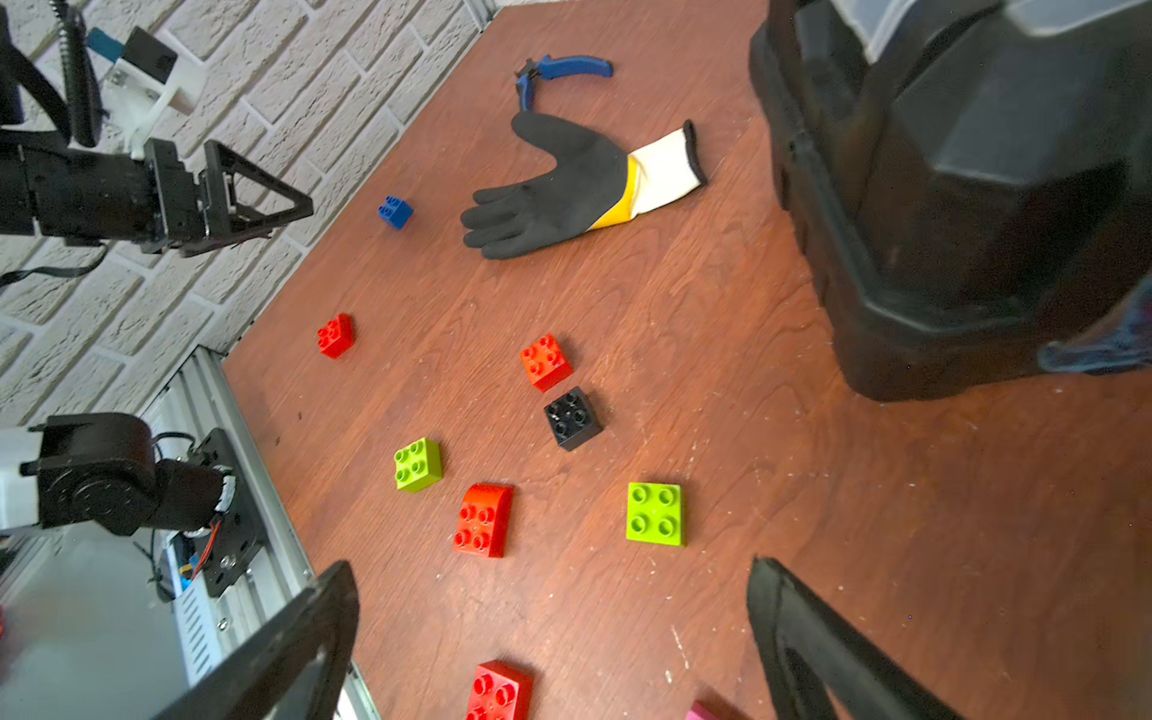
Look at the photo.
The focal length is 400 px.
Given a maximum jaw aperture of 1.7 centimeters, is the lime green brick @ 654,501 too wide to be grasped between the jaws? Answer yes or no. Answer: yes
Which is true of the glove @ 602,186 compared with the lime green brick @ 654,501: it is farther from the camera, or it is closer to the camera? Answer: farther
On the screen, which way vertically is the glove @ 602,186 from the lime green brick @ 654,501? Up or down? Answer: up
